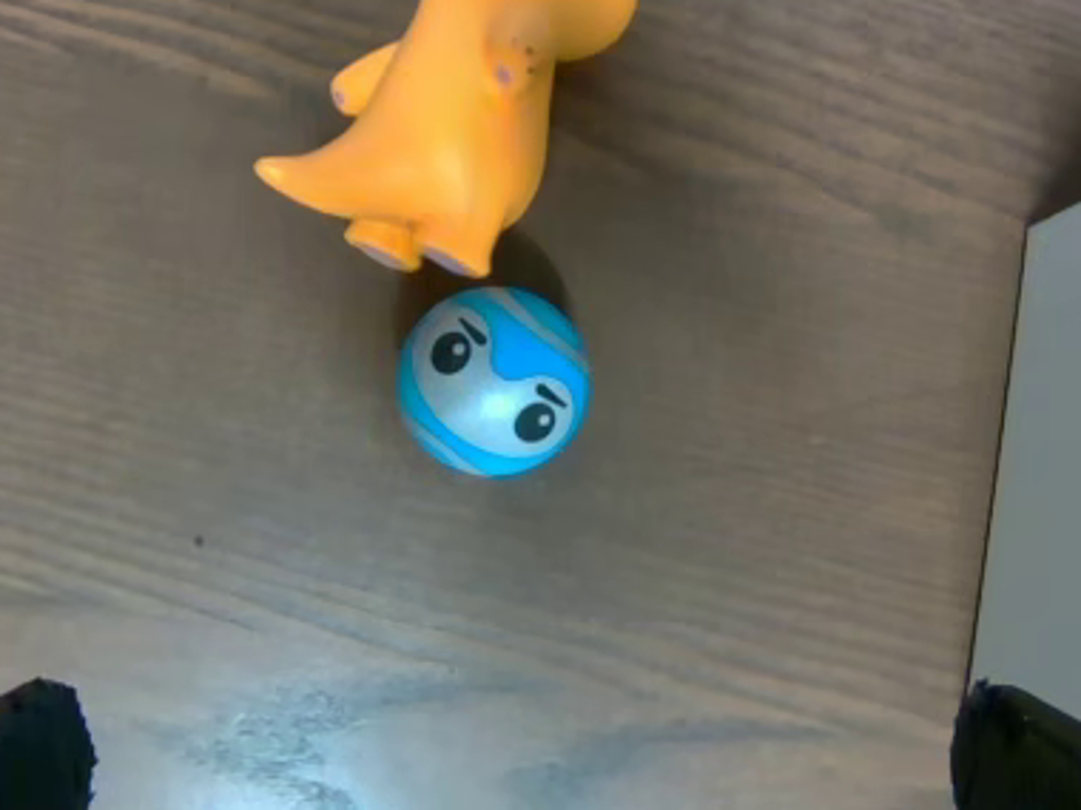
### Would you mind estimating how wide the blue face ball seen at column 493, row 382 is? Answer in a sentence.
I'd put it at 0.055 m.

